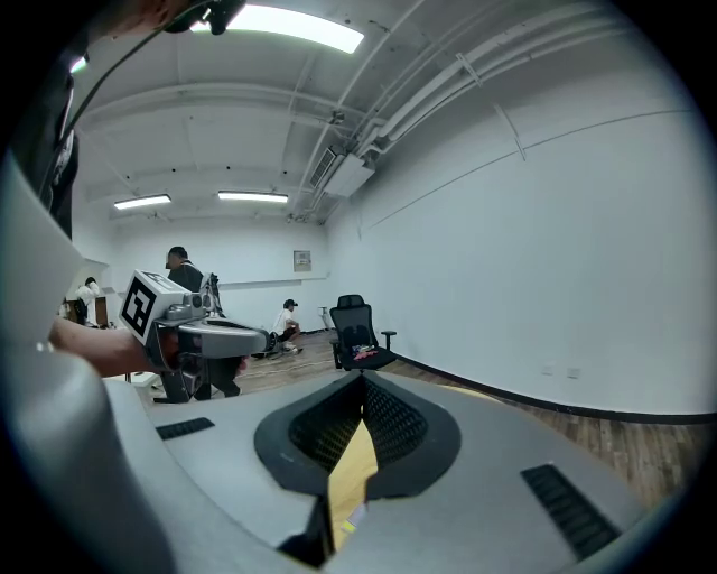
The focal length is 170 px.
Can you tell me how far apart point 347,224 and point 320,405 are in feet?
11.912

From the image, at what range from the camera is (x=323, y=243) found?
175.71 inches

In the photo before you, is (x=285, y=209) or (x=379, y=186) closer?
(x=379, y=186)

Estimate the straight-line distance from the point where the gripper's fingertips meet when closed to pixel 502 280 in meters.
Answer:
1.621

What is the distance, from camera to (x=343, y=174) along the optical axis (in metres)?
2.263

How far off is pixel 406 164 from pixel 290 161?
6.505 ft

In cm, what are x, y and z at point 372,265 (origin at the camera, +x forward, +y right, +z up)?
(277.7, 17.1, 40.4)

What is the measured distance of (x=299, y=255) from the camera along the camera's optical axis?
414.5 centimetres

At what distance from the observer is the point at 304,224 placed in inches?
165.79

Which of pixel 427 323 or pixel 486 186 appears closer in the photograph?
pixel 486 186

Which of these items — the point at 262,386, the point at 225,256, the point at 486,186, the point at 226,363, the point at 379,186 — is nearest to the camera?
the point at 226,363

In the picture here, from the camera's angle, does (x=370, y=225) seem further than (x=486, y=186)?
Yes

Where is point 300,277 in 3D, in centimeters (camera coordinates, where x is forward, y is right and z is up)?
(414.0, -155.7, 30.6)

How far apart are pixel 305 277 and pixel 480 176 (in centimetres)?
399.6

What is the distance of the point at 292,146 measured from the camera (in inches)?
82.81

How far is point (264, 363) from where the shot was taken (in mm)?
2422

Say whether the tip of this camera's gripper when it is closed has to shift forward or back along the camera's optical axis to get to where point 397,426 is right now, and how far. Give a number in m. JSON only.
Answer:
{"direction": "back", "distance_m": 0.035}

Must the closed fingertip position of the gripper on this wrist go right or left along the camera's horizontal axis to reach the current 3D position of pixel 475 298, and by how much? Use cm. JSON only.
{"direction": "right", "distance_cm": 107.1}

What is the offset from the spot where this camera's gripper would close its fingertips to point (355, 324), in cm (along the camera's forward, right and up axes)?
(188.1, -7.1, -36.5)

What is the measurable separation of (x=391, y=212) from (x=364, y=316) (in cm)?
151.3

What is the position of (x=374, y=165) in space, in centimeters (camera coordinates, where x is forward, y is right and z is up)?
(221.4, 18.8, 187.2)

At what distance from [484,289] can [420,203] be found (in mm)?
1228

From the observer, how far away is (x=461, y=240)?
1.498m

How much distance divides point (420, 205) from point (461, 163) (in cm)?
66.1

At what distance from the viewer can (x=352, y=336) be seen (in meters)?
1.911

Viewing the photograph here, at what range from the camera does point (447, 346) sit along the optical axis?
1698mm

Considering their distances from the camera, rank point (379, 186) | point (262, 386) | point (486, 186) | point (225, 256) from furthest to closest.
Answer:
point (225, 256) → point (379, 186) → point (262, 386) → point (486, 186)
